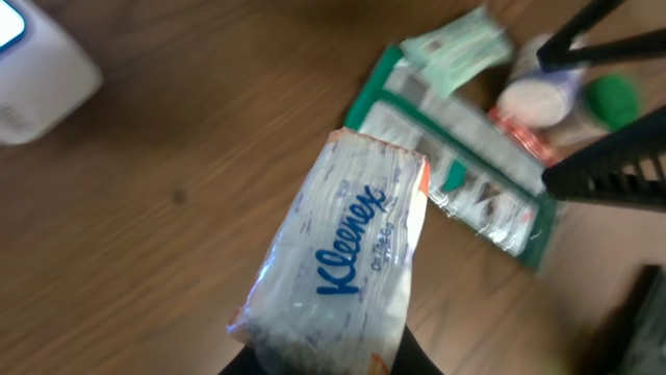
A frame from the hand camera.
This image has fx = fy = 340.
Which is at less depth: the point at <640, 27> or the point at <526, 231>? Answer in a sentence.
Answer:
The point at <526, 231> is closer to the camera.
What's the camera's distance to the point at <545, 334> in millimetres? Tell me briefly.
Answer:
Approximately 404 millimeters.
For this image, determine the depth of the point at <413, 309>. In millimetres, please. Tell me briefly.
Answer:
About 358 millimeters.
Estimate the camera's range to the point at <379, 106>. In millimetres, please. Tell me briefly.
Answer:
Approximately 371 millimeters.
